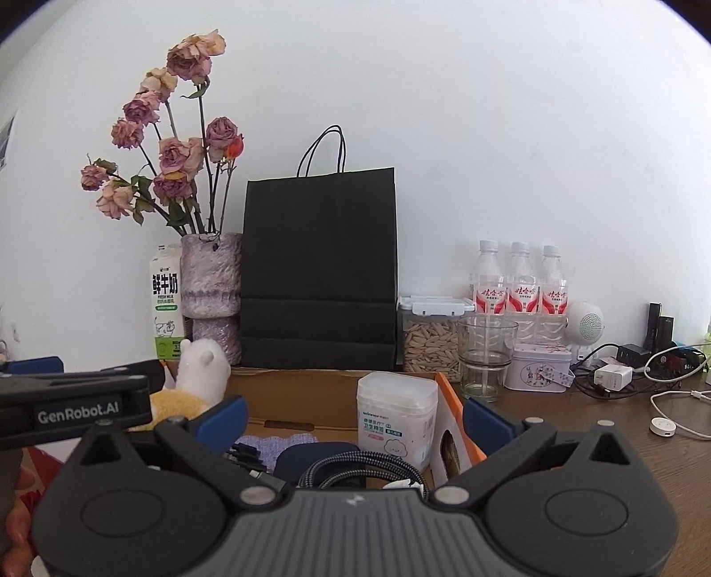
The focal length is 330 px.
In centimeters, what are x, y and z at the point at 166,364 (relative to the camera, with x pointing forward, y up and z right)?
(35.5, -5.3, -23.2)

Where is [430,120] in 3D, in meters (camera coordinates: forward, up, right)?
(0.522, 0.371, 0.137)

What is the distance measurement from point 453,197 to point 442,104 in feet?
0.632

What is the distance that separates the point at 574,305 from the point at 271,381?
1.703ft

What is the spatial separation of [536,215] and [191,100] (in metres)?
0.791

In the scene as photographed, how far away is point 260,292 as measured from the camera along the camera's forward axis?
513 mm

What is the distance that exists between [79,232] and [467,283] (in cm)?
105.0

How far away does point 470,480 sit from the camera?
0.198ft

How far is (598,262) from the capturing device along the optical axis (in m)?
0.510

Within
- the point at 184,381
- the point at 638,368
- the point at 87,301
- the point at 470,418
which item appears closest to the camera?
the point at 470,418

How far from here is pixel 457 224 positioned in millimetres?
549

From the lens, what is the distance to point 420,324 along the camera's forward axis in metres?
0.482

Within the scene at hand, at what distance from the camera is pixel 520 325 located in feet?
1.665

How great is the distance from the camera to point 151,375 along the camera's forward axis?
0.155m

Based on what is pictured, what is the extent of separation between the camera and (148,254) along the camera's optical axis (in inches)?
26.13

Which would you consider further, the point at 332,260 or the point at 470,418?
the point at 332,260

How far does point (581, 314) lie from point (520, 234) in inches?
7.19

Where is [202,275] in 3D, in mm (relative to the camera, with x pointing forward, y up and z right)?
(513, 76, -260)

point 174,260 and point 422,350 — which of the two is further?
point 174,260

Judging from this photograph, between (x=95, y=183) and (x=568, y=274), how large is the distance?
0.936 metres

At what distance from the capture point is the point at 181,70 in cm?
30.4

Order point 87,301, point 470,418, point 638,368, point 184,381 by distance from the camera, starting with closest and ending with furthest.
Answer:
point 470,418
point 184,381
point 638,368
point 87,301

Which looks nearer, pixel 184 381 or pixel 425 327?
pixel 184 381
